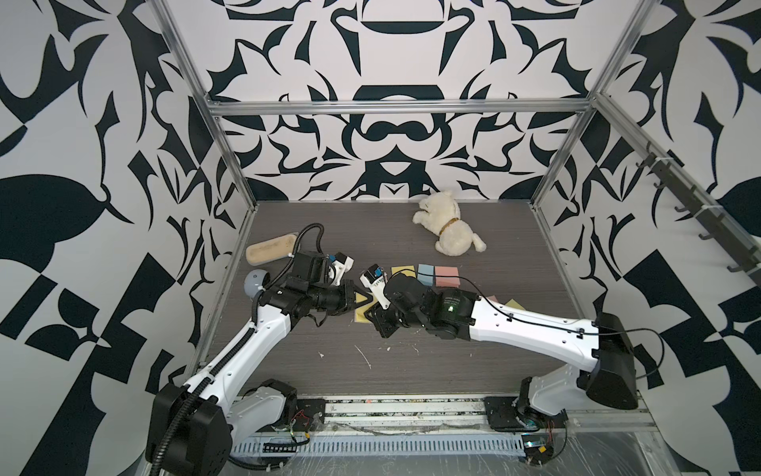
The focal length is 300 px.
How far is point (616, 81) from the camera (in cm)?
85.7
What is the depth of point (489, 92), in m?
0.922
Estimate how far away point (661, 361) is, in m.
0.469
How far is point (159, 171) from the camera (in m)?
0.760
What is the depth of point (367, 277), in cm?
65.0
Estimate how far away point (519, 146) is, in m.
1.070
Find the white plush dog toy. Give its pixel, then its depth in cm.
(440, 213), 105.4 cm
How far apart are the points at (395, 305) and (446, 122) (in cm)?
70.1
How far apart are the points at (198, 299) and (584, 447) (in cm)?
110.5
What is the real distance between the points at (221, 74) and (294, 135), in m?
0.262
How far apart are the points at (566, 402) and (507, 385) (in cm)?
26.2
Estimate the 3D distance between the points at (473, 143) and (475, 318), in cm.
75.6
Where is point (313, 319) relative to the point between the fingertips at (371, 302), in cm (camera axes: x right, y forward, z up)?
-12.0, -11.6, -1.0
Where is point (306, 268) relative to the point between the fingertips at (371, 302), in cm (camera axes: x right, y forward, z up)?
-12.9, -13.9, 10.1
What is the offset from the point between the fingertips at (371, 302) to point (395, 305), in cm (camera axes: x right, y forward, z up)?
5.2, -21.1, 4.3
